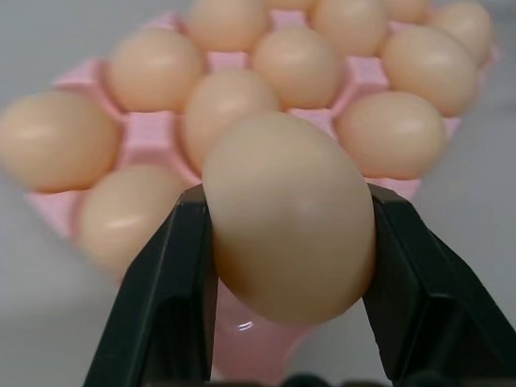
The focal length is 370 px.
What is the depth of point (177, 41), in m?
0.146
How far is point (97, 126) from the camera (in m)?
0.133
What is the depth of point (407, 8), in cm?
19.7
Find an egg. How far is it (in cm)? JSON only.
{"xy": [56, 138], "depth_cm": 12.3}
